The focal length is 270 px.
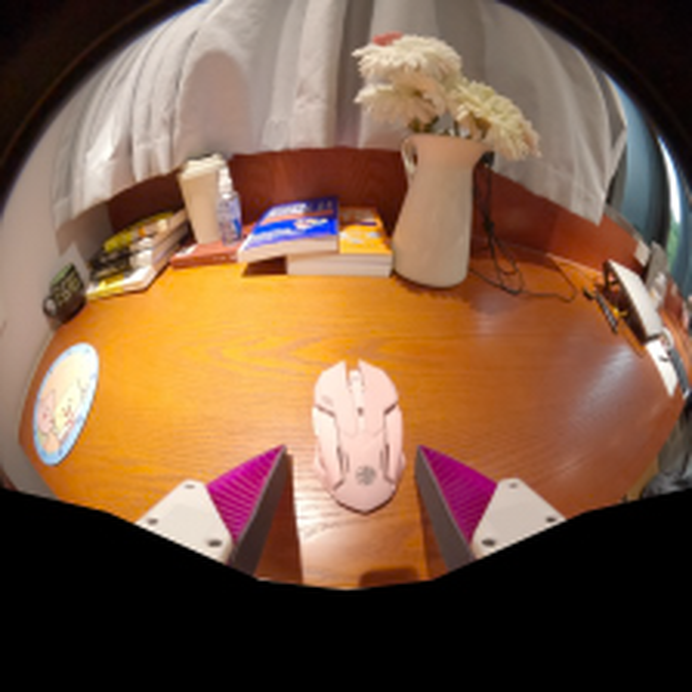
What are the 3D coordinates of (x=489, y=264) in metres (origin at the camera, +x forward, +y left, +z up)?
(0.445, -0.271, 0.153)

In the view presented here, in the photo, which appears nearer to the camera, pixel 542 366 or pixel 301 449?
pixel 301 449

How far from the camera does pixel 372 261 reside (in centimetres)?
36.3

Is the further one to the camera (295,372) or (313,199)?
(313,199)

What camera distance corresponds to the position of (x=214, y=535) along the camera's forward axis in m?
0.065

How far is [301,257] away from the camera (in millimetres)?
357

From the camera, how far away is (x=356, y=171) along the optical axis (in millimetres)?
450

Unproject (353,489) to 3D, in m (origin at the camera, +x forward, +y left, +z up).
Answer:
(0.158, -0.005, -0.094)

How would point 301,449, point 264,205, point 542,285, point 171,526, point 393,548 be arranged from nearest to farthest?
point 171,526
point 393,548
point 301,449
point 542,285
point 264,205

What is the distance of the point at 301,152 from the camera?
1.356ft

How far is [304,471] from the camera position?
0.191 metres

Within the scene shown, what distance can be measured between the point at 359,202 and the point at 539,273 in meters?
0.407

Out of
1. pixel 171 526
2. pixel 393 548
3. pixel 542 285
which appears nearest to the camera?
pixel 171 526

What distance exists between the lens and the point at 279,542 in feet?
0.489

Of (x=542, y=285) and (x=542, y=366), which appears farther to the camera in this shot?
(x=542, y=285)

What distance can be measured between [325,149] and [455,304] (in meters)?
0.373

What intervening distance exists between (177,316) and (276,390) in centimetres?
19.7

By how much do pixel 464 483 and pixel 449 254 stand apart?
0.311 metres

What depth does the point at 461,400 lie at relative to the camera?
0.786 ft

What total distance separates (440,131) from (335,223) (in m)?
0.207

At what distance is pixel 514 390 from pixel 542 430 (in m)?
0.056

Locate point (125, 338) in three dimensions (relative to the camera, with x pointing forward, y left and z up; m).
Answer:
(0.283, 0.312, 0.010)

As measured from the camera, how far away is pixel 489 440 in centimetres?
20.8
